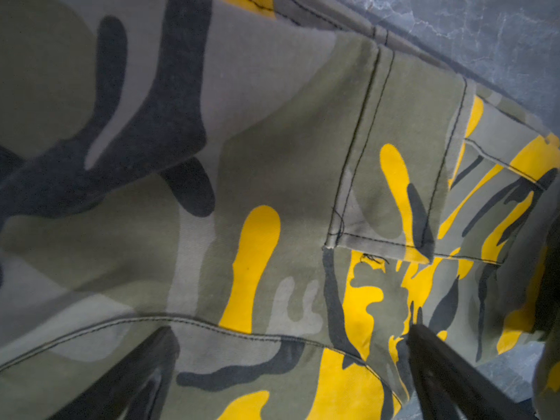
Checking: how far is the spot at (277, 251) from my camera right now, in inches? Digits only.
4.7

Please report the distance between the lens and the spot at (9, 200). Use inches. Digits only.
2.9

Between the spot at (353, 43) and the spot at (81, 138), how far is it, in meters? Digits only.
0.108

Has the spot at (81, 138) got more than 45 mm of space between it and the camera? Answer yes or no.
yes

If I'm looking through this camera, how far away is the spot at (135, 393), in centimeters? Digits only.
7.4

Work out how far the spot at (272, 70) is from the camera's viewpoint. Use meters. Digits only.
0.077

